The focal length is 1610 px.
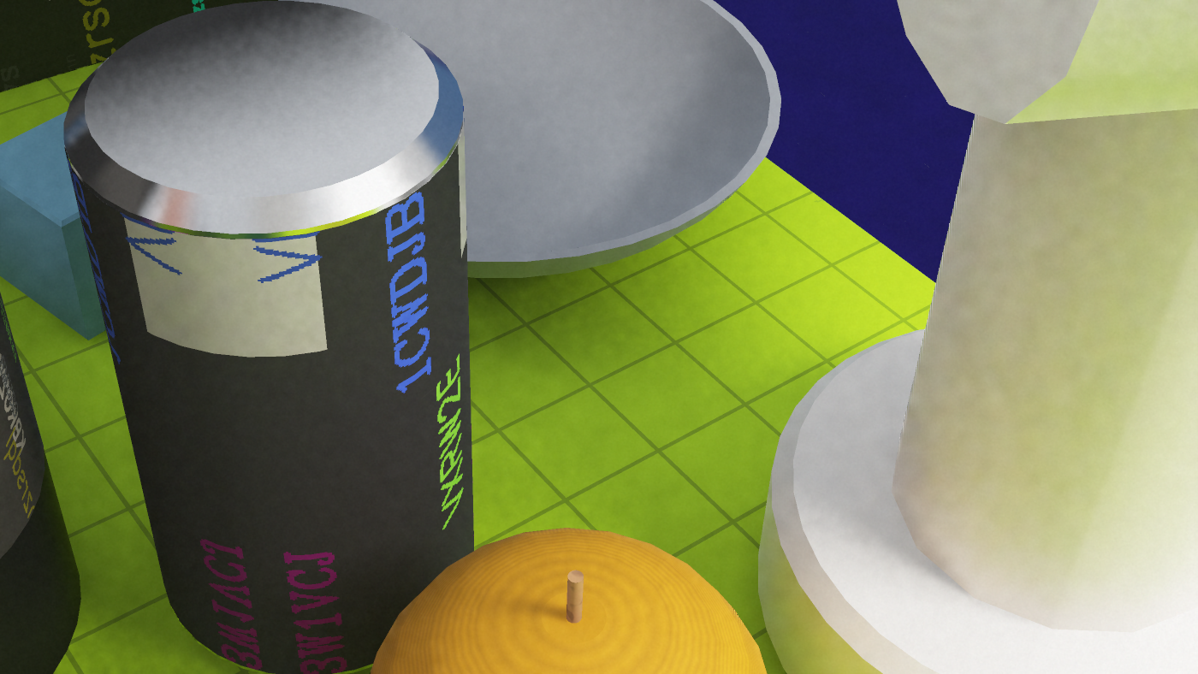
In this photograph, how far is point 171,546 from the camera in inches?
12.26

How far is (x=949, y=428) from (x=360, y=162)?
0.116 meters

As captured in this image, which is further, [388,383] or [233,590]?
[233,590]

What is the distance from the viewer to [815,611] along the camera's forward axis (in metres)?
0.308

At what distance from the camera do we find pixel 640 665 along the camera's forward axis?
25.4 centimetres

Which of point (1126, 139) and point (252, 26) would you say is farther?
point (252, 26)

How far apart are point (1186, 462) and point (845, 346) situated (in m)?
0.145

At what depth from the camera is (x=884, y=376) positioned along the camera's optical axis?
0.350 m

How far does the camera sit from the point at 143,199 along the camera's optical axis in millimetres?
249

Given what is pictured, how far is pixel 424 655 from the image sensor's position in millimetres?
261

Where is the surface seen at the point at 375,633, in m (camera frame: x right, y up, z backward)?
(-0.044, -0.059, -0.319)

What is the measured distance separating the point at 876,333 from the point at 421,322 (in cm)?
17.0

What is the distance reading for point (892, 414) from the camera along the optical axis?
0.341 metres

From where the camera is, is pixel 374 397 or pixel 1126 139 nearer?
pixel 1126 139

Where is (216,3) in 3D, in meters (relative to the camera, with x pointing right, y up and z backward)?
(-0.119, 0.104, -0.503)

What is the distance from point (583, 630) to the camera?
25.7 centimetres

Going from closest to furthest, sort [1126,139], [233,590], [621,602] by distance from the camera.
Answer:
[1126,139] → [621,602] → [233,590]

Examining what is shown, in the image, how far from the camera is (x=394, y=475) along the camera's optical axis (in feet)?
0.965

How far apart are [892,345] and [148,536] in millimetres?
169

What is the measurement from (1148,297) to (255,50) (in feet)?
0.501

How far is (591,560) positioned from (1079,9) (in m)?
0.122

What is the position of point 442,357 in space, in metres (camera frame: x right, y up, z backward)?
(-0.028, -0.004, -0.289)

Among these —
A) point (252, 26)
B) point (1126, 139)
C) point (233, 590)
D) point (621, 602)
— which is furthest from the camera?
point (233, 590)
